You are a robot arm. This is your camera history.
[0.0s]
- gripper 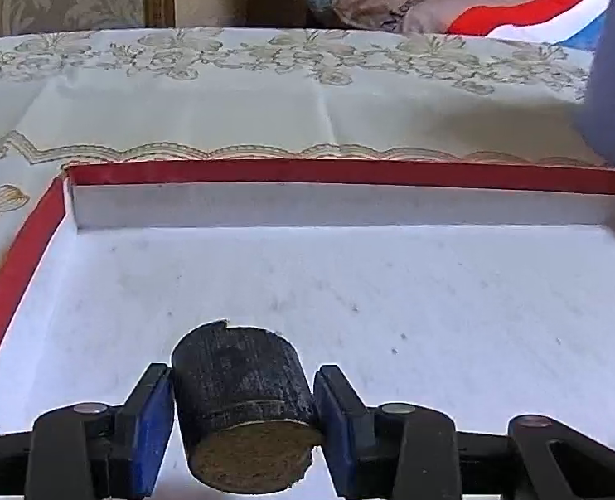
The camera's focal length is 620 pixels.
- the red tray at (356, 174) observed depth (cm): 29.2
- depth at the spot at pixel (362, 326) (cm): 25.0
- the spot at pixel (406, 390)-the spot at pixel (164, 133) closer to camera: spot at pixel (406, 390)
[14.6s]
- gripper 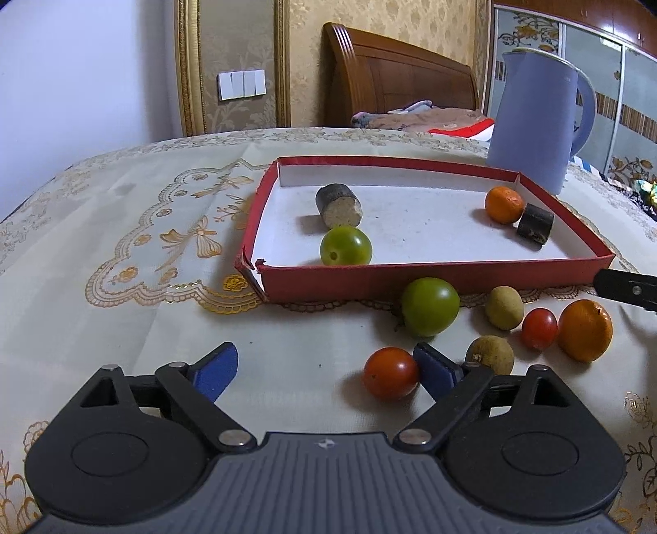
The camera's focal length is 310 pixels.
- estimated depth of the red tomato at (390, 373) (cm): 13.0
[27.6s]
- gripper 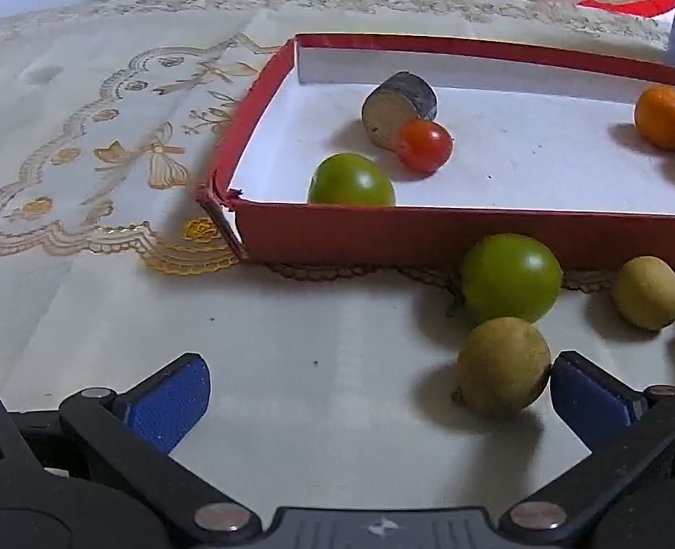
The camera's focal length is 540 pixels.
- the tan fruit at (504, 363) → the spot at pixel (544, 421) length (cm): 2.8
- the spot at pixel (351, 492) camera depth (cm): 13.7
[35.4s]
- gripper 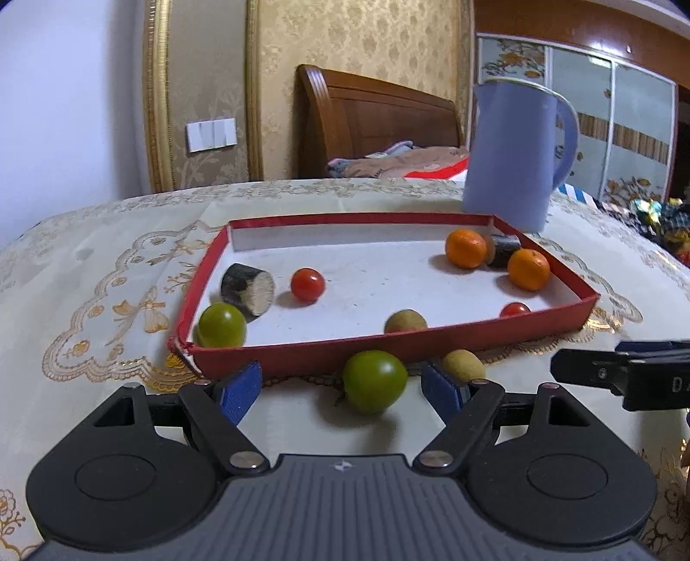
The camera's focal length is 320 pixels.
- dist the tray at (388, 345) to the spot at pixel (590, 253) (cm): 40.1
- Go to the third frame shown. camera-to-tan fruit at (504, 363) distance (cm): 14.2
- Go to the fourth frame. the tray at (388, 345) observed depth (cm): 17.7
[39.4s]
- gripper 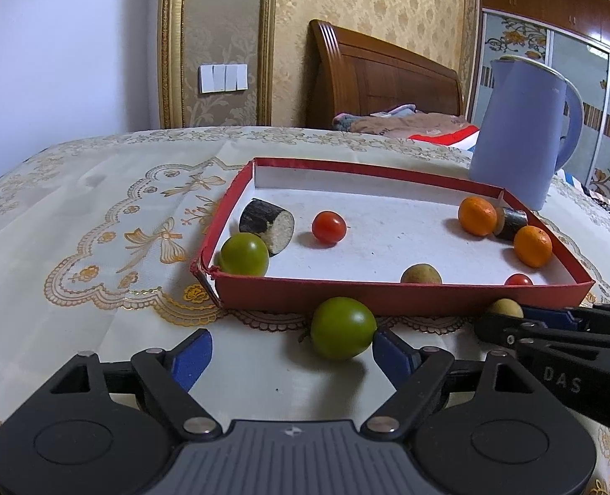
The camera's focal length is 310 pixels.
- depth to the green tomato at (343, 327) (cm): 14.7
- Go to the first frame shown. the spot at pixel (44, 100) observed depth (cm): 40.0
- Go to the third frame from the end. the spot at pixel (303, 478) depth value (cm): 14.0
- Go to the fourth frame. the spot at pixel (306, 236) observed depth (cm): 33.4
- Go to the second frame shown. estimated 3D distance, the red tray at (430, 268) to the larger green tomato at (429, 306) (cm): 2.5
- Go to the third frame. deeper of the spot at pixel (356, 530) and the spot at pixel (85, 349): spot at pixel (85, 349)
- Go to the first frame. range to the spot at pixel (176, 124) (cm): 39.1
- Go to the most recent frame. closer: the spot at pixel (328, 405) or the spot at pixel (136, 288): spot at pixel (328, 405)
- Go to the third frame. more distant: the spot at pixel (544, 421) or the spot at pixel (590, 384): spot at pixel (544, 421)
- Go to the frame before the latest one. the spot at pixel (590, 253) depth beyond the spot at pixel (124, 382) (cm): 20.3
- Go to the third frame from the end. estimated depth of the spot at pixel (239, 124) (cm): 23.4
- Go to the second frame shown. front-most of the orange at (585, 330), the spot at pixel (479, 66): orange at (585, 330)
